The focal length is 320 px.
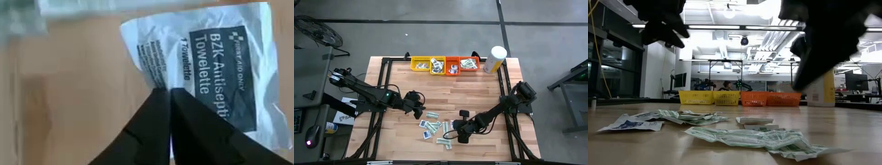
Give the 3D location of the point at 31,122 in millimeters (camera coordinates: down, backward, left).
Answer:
(18, -147, 52)

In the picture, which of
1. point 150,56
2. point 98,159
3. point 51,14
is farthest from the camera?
point 51,14

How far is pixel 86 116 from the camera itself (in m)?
0.15

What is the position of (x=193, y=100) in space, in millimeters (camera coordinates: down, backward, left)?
(5, -96, -14)

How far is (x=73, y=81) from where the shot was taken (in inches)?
5.90

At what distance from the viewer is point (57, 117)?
148 millimetres

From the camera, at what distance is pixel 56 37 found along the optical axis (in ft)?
0.49

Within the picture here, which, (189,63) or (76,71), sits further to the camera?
(76,71)

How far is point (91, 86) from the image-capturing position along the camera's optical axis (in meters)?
0.15

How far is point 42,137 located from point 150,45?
2.85 inches

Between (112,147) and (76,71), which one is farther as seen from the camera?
(76,71)

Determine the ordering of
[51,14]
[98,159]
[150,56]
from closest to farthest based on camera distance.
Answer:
[98,159] < [150,56] < [51,14]

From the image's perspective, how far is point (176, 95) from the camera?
10.0cm

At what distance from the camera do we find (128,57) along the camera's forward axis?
0.498 feet

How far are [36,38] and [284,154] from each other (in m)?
0.13

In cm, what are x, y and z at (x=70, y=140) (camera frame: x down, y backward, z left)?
(2.6, -14.8, 3.4)

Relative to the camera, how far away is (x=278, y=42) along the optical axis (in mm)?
157

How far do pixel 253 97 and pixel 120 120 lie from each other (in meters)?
0.06

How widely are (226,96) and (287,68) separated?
2.46 inches

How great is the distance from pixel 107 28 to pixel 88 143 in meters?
0.05

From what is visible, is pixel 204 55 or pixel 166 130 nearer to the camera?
pixel 166 130

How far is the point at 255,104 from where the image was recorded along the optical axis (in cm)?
11.0

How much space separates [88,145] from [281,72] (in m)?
0.10
